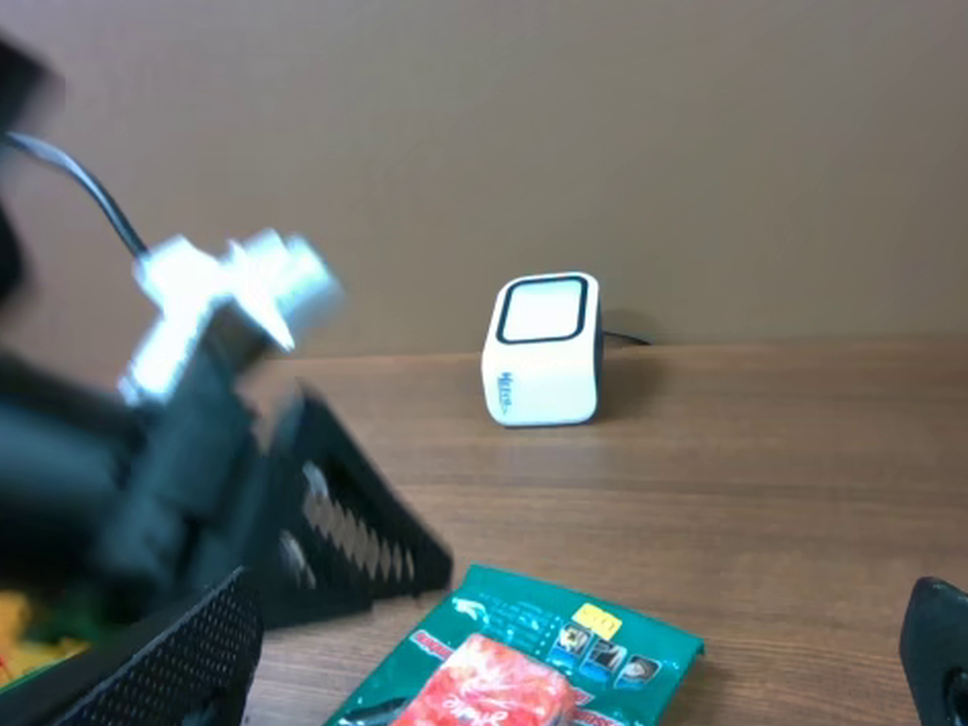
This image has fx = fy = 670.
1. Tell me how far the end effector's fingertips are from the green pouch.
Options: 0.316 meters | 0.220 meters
0.220 meters
